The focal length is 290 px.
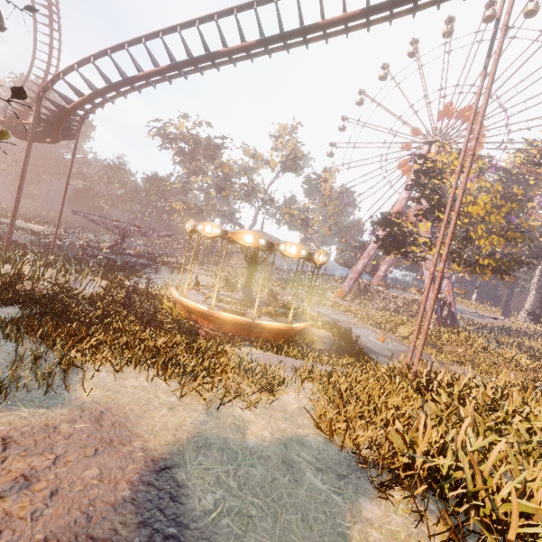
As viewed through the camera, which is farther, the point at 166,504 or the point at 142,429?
the point at 142,429

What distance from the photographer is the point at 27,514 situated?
295 cm

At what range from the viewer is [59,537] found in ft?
9.23

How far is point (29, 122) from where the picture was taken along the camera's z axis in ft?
67.2

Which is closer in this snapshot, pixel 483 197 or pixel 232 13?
pixel 232 13

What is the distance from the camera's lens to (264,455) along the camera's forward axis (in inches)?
181

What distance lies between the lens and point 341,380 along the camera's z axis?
25.0 feet

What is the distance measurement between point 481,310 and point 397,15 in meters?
79.9

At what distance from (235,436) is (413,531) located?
2749mm

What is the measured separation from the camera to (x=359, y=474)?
4.67 metres

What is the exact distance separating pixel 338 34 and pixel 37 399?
1680 centimetres

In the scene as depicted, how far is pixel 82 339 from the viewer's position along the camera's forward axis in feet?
23.6

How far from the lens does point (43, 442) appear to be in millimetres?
3856

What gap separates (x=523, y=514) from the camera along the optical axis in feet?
14.2

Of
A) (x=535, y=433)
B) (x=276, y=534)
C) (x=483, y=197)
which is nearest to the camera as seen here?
(x=276, y=534)

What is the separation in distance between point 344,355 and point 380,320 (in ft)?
65.1

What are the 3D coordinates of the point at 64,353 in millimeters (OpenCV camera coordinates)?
(-4206, 1674, 5986)

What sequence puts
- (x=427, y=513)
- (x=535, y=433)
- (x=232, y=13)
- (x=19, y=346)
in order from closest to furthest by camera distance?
(x=427, y=513) < (x=19, y=346) < (x=535, y=433) < (x=232, y=13)

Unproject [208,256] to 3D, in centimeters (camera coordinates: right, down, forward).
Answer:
(-1251, -291, 5846)

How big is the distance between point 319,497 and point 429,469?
7.25ft

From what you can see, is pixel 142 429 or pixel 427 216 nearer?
pixel 142 429

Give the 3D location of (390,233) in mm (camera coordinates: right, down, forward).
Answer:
(12536, -3942, 29835)

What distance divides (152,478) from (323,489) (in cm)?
235
